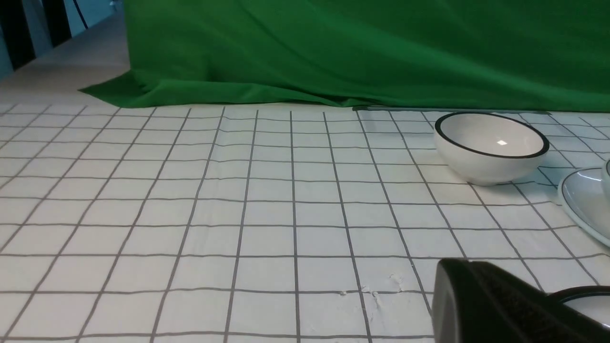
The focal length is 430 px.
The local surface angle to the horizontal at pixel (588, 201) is 7°.
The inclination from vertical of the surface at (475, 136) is 42°.
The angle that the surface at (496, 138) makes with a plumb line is 42°.
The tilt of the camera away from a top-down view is 59°.
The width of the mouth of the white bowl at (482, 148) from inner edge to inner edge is 103 millimetres.
